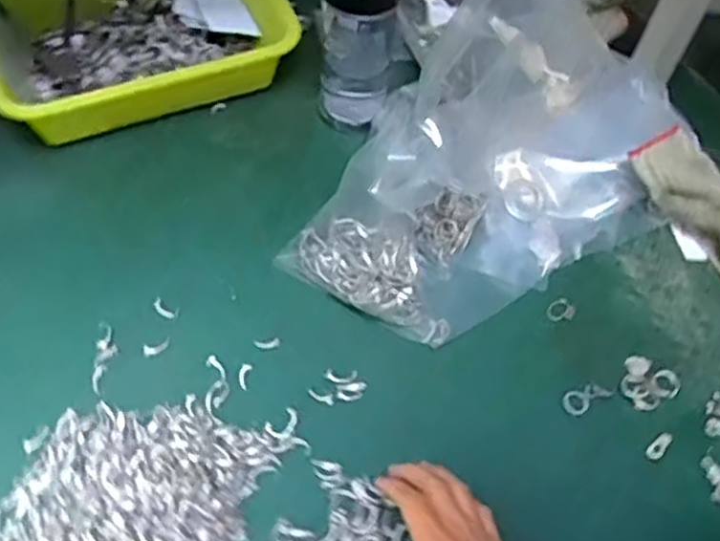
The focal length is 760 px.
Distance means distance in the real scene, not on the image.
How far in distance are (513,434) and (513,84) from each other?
0.979ft

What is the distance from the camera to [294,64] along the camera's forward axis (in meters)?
0.76

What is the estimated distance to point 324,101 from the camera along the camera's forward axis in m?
0.73

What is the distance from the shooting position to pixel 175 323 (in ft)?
1.97

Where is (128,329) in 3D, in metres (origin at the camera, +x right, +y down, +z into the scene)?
(-0.180, 0.046, 0.599)

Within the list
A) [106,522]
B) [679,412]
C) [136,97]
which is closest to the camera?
[106,522]

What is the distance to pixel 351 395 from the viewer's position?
57.6cm

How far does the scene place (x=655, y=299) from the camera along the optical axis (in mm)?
644

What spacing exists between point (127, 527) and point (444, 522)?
0.676ft

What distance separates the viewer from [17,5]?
710 millimetres

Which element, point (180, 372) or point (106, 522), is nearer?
point (106, 522)

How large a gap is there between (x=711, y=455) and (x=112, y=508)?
43.3 cm

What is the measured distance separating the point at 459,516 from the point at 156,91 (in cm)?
44.0

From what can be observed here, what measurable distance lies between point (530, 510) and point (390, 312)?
18.1 centimetres

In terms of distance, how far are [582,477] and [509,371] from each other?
0.10 metres

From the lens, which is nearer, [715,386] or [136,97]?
[715,386]

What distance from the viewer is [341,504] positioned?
0.53 meters

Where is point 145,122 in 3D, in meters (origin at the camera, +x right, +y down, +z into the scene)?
(-0.198, -0.137, 0.710)

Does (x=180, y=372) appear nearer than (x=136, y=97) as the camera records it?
Yes

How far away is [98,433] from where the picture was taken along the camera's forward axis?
543 mm

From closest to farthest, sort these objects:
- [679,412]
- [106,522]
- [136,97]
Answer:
[106,522], [679,412], [136,97]

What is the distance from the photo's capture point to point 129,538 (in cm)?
49.5

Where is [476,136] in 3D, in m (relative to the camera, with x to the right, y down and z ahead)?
(0.097, -0.111, 0.624)
